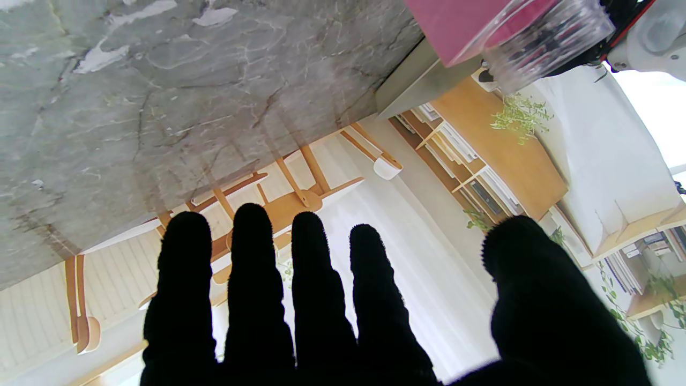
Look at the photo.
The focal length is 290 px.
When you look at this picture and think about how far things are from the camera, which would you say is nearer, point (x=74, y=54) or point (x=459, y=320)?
point (x=74, y=54)

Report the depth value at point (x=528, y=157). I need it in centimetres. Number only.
61.9

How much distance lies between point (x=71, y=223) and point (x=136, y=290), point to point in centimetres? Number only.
16.0

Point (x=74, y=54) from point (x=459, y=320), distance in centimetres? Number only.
54.3

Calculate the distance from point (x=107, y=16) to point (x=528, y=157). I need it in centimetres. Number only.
70.8

